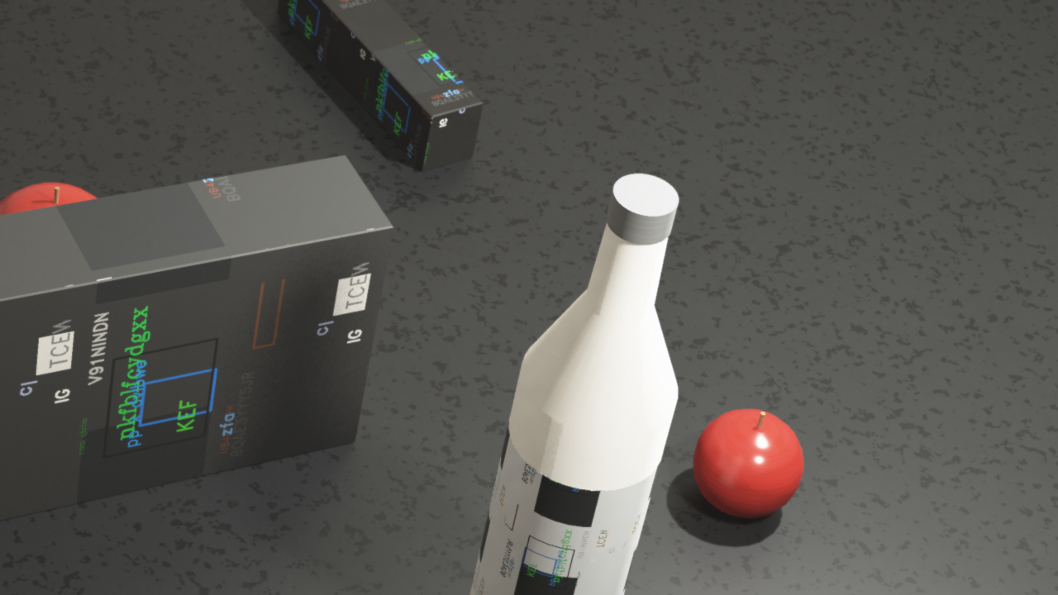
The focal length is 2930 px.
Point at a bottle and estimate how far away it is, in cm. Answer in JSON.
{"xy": [588, 421], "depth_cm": 136.6}
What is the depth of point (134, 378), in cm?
149.3
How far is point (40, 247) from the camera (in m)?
1.448
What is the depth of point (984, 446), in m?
1.692
